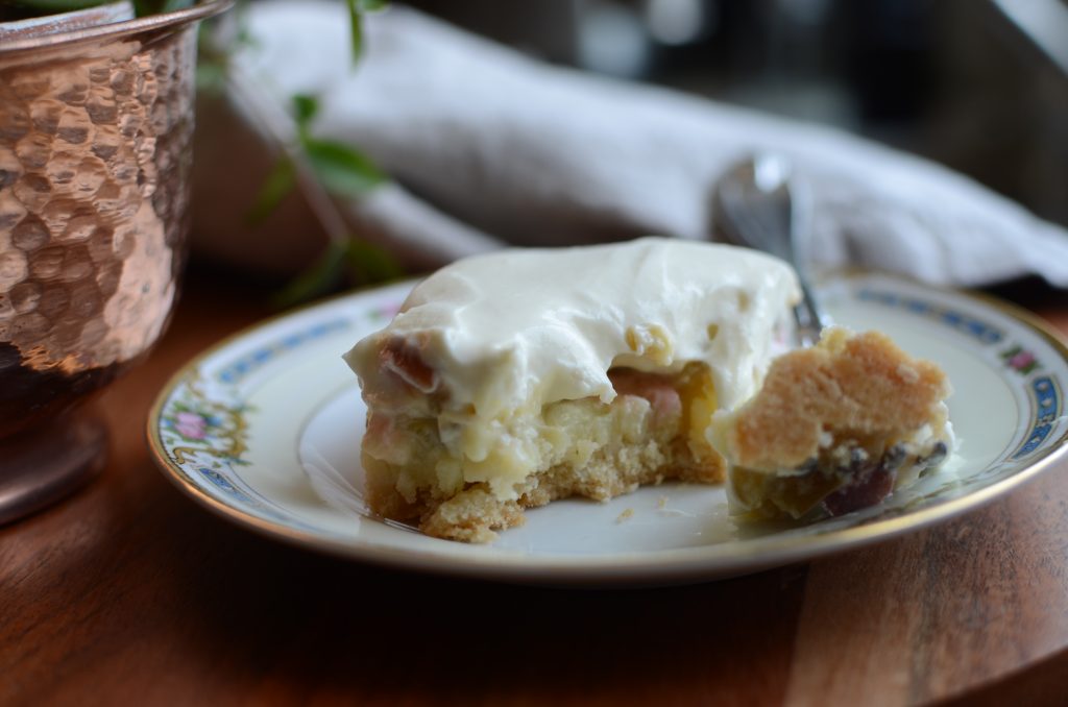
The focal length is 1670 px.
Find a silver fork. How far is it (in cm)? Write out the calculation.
Location: (770, 224)
Edges: (743, 161), (817, 340)
Size in pixels = √((817 − 743)² + (340 − 161)²) = 194 px
Real size ≈ 4.2 cm
Distance = focal length × real size / size in pixels = 1670 × 4.2 / 194 = 36.2 cm
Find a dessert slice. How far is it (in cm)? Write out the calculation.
Location: (561, 376)
Edges: (362, 449), (795, 293)
Size in pixels = √((795 − 362)² + (449 − 293)²) = 460 px
Real size ≈ 7.6 cm
Distance = focal length × real size / size in pixels = 1670 × 7.6 / 460 = 27.6 cm
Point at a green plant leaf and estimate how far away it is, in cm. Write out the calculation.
Location: (342, 168)
Edges: (304, 146), (375, 186)
Size in pixels = √((375 − 304)² + (186 − 146)²) = 81 px
Real size ≈ 1.8 cm
Distance = focal length × real size / size in pixels = 1670 × 1.8 / 81 = 37.1 cm
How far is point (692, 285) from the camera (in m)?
0.284
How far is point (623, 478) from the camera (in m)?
0.278
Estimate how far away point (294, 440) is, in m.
0.292
